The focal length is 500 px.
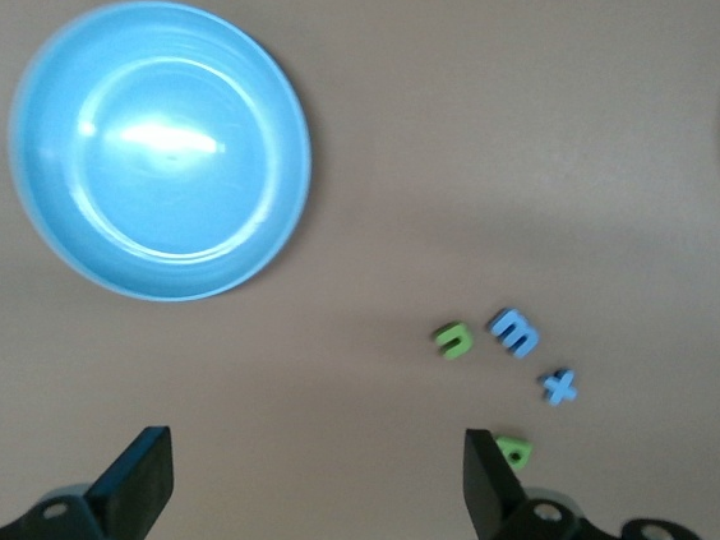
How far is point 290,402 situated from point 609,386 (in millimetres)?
261

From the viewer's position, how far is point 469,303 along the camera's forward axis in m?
0.388

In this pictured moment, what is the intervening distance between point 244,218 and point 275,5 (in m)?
0.149

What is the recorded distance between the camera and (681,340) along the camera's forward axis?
40.6 cm

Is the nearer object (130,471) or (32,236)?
(130,471)

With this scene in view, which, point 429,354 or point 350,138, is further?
point 429,354

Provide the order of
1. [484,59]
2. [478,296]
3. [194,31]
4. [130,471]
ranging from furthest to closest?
[478,296] → [484,59] → [194,31] → [130,471]

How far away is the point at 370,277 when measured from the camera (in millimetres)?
379

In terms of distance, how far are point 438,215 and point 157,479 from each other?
28.0cm

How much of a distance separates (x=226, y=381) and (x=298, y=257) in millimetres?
114

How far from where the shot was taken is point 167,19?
1.049 ft

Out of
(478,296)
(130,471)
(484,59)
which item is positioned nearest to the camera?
(130,471)

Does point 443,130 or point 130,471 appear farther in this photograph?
point 443,130

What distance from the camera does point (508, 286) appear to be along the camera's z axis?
38.8 centimetres

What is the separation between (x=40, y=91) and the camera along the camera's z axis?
322mm

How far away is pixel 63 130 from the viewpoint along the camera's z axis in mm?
336

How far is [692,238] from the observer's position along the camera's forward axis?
390mm

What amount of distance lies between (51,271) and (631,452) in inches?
19.26

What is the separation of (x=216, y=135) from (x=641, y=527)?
328 millimetres

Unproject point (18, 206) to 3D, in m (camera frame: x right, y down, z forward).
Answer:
(-0.249, -0.047, 0.352)

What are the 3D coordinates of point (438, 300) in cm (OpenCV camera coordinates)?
(6.1, 2.4, 38.6)

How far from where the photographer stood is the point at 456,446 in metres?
0.410

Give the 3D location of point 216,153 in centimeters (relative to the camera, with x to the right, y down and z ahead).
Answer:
(-10.2, -8.3, 34.9)
